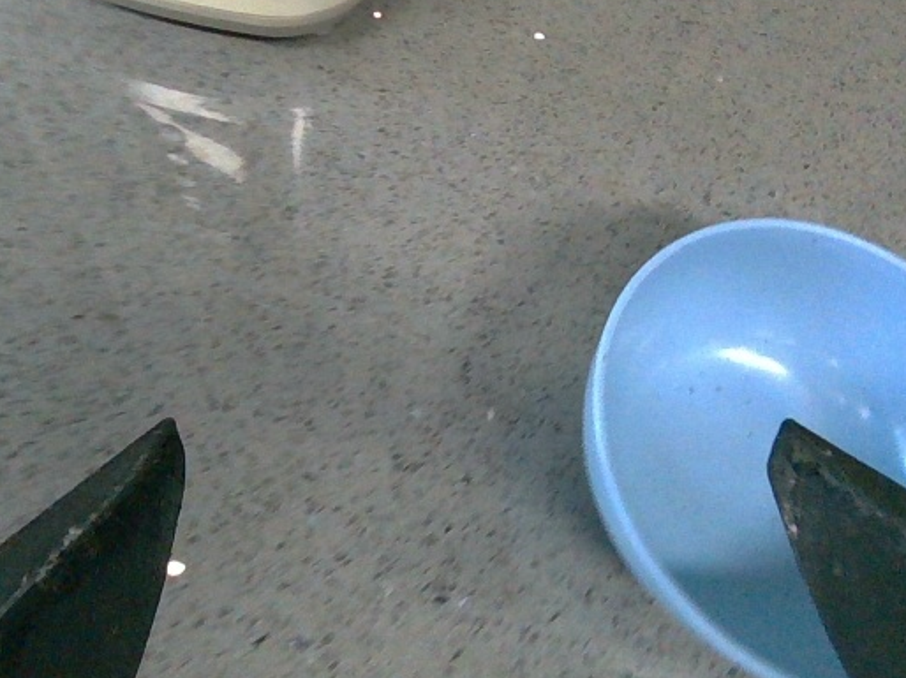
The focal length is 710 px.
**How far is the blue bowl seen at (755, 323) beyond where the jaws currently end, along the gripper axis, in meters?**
0.125 meters.

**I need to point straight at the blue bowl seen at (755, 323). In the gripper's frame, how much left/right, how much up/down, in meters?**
Right: 0.111 meters, then down: 0.058 meters.

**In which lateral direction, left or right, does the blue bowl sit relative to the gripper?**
Right.

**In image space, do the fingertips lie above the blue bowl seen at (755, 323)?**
No.

